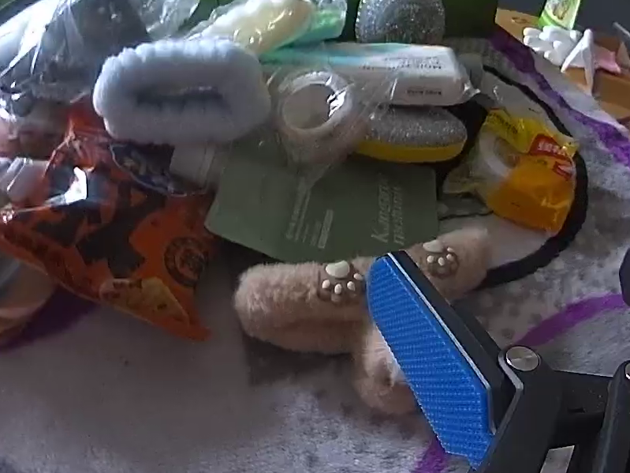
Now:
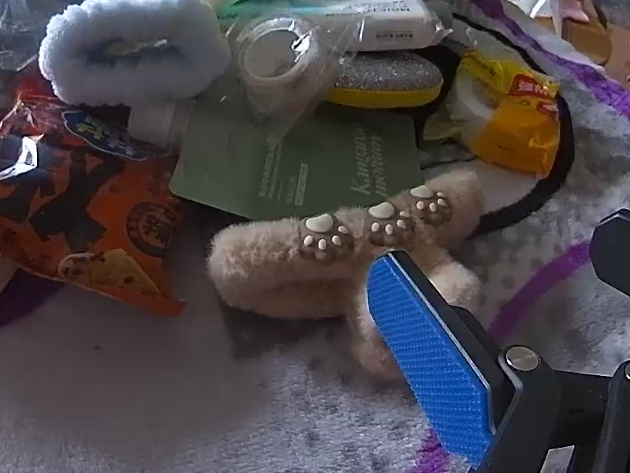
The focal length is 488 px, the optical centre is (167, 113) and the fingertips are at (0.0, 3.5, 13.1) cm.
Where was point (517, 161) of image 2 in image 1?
[529, 218]
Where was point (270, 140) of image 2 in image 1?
[301, 186]
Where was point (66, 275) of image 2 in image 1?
[106, 297]
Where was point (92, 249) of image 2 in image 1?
[131, 276]
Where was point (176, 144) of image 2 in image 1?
[213, 183]
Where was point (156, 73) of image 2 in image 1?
[200, 118]
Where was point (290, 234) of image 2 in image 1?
[310, 278]
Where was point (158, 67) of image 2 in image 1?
[202, 112]
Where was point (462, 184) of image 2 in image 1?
[472, 241]
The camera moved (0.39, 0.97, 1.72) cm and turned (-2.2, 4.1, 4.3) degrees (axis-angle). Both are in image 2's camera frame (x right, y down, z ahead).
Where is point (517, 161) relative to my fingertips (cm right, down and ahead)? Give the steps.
Same point in image 1: (529, 218)
Lens distortion: too large to triangulate
Depth by eye ~ 19.6 cm
Right of the camera ~ 17.4 cm
Down from the camera ~ 2.4 cm
From the fingertips = (right, down, depth) - fingertips = (17.4, 2.4, 19.6) - (0.0, 3.5, 13.1) = (17.4, -1.1, 6.5) cm
Would the fingertips close on that exact spot? no
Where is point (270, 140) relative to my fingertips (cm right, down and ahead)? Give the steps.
Same point in image 1: (301, 186)
Lens distortion: too large to triangulate
Depth by eye ~ 21.0 cm
Right of the camera = (x - centre x) * depth / focal length = (270 - 167) * 21.0 / 488 = 4.4 cm
Down from the camera = (y - centre y) * depth / focal length = (140 - 113) * 21.0 / 488 = 1.2 cm
From the fingertips = (right, down, depth) - fingertips = (4.4, 1.2, 21.0) - (0.0, 3.5, 13.1) = (4.4, -2.3, 7.9) cm
Would the fingertips close on that exact spot? no
